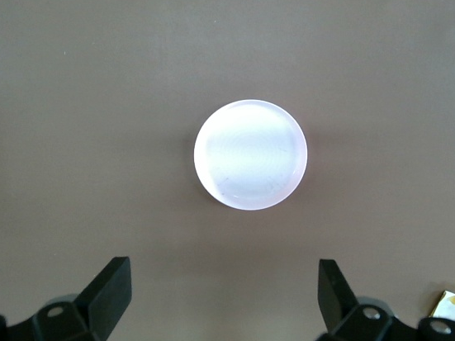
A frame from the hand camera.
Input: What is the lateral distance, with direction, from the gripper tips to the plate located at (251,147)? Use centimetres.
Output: Right by 1.8 centimetres
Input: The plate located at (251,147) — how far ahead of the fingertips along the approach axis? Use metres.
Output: Approximately 0.376 metres
